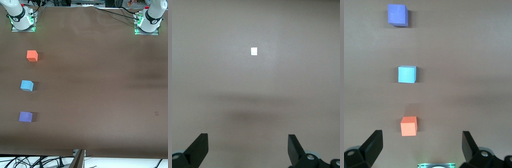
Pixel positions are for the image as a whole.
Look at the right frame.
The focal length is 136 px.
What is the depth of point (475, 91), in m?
0.605
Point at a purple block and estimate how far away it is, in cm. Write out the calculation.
Location: (397, 15)
Endpoints: (387, 15), (408, 15)
Size in pixels = 408 − 387 = 21 px
Real size ≈ 7.3 cm
Distance = focal length × real size / size in pixels = 136 × 7.3 / 21 = 47.3 cm
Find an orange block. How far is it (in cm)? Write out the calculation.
Location: (408, 126)
Endpoints: (408, 116), (408, 136)
Size in pixels = 136 − 116 = 20 px
Real size ≈ 8.3 cm
Distance = focal length × real size / size in pixels = 136 × 8.3 / 20 = 56.4 cm
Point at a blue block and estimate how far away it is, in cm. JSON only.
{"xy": [407, 74], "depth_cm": 51.9}
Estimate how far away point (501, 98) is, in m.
0.615
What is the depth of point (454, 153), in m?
0.683
